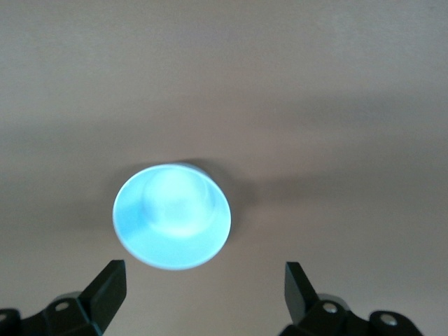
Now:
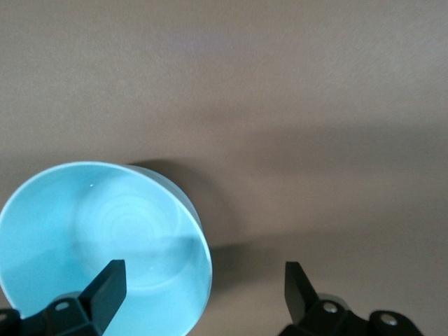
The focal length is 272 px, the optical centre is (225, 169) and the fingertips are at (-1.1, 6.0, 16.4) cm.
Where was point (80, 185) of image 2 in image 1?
[146, 177]
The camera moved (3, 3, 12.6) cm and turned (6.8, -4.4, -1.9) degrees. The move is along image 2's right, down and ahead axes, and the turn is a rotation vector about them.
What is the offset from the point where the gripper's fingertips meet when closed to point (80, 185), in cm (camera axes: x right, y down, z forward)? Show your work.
In image 1: (146, 177)
Lens distortion: small
Without the rotation = (146, 177) rotated by (-6.8, 4.4, 1.9) degrees = (167, 207)
Shift in x = 167 − 80 = 87 px
Pixels from centre = 167 − 225 = -58 px
Depth = (focal length × move right − pixels from centre × move ahead) ÷ shift = (272 × 3 − (-58) × 12.6) ÷ 87 = (816 − (-730.8)) ÷ 87 = 1546.8 ÷ 87 = 17.8 cm
Right of the camera = (x − centre x) × depth ÷ focal length = (80 − 225) × 17.8 ÷ 272 = -9.5 cm
Down from the camera = (y − centre y) × depth ÷ focal length = (185 − 169) × 17.8 ÷ 272 = 1.0 cm
From the fingertips = (right, down, depth) − fingertips = (-9.5, 1.0, 17.8) − (-1.1, 6.0, 16.4) = (-8.4, -5.0, 1.4) cm
Is that point where the fingertips would close? no
